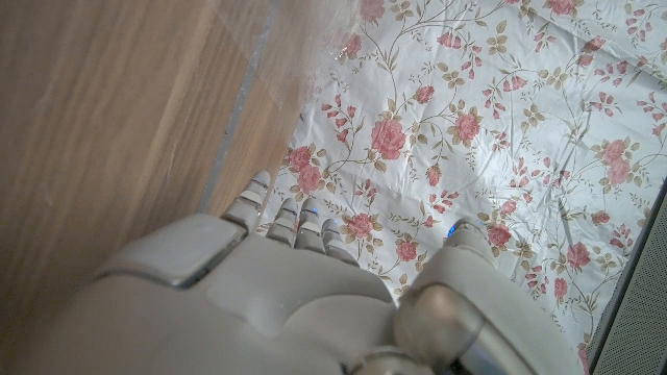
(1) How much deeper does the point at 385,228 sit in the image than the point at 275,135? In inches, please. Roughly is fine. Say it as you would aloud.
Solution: Seven inches
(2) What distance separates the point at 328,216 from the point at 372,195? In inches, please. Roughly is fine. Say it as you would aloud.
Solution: Four inches
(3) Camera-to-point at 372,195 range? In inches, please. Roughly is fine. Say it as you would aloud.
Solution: Twenty-one inches
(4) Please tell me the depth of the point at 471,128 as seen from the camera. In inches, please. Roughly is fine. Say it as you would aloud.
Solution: Twenty-one inches
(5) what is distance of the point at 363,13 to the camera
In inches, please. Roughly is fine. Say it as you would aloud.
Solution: Twenty inches
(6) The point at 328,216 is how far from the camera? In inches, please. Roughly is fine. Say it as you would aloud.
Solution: Twenty-one inches
